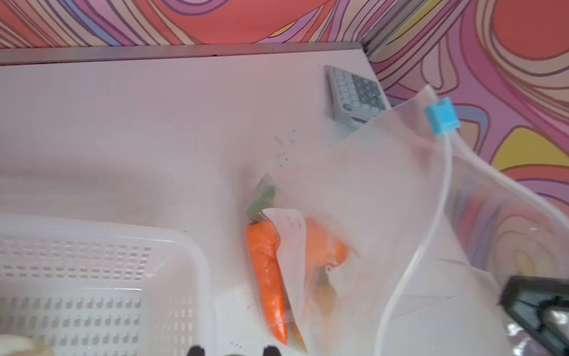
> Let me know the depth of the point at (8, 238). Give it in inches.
Roughly 8.2 inches
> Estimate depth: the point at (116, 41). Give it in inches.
Roughly 16.7 inches
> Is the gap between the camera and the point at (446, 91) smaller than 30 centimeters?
No
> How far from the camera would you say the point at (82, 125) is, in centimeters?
Roughly 35.0 centimeters
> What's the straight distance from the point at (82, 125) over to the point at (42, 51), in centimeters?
Roughly 11.9 centimeters
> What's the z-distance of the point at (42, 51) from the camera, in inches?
Roughly 14.4 inches
